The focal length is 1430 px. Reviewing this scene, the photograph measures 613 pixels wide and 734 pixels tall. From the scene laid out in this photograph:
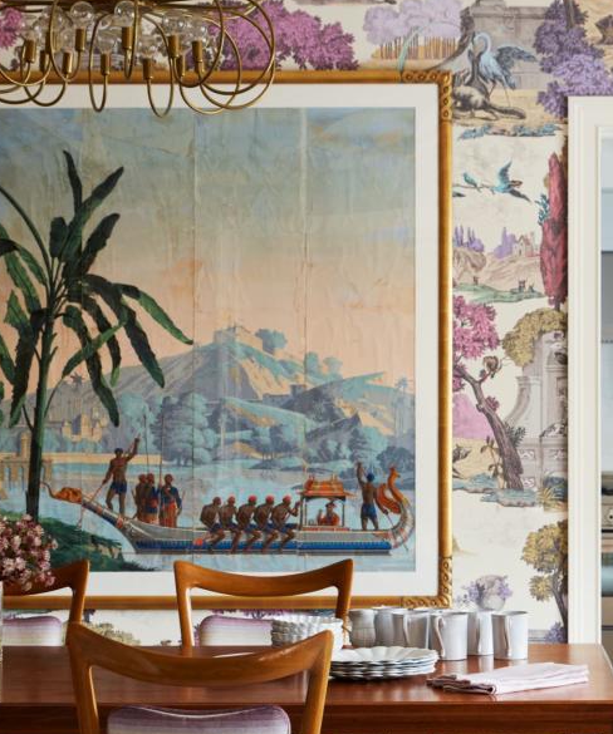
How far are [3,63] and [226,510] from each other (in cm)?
155

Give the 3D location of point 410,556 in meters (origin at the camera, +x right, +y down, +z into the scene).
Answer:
(0.32, 0.59, 4.43)

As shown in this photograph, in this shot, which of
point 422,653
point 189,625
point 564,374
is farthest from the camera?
point 564,374

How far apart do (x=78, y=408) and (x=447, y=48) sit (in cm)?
161

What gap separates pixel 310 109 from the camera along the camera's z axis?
4515mm

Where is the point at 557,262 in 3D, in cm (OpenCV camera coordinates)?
(78, -33, 446)

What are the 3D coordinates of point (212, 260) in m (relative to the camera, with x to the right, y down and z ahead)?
(-0.29, -0.33, 4.52)

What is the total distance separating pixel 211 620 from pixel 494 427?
1204 mm

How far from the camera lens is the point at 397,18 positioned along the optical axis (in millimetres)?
4529

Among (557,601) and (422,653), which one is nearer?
(422,653)

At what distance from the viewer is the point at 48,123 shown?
4567mm

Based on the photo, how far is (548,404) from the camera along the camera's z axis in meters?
4.45

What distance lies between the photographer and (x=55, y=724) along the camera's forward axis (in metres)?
2.67

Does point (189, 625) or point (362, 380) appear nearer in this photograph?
point (189, 625)

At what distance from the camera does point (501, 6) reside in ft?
14.8

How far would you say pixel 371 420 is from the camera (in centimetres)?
446

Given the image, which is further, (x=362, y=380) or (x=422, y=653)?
(x=362, y=380)

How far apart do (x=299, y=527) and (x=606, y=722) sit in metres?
1.92

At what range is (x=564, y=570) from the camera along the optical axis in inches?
174

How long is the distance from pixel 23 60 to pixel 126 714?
1.40m

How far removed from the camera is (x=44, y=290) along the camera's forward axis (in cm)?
454

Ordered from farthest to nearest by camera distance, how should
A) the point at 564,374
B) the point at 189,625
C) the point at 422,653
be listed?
the point at 564,374 > the point at 189,625 > the point at 422,653

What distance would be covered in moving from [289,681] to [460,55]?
7.76 feet
